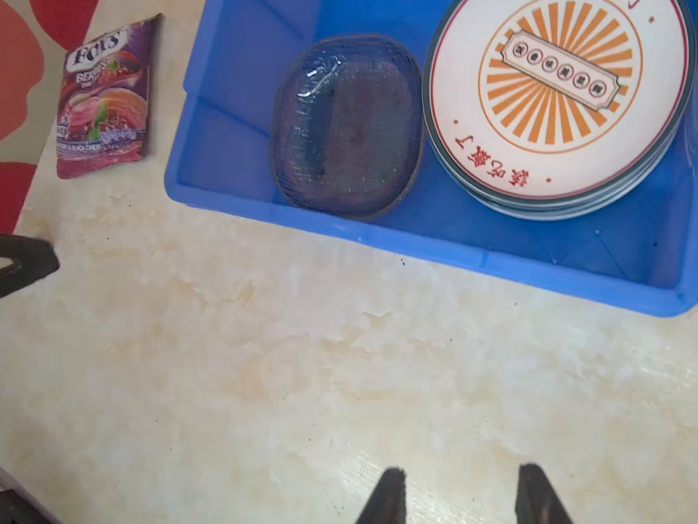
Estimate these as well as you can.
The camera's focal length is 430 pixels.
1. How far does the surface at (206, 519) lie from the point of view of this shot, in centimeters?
43.0
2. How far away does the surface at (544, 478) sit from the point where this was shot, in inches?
3.1
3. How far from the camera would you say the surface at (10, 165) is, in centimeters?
68.5
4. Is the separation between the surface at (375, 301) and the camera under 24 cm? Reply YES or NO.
NO
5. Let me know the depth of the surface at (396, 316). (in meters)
0.352
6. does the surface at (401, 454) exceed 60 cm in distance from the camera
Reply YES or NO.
NO
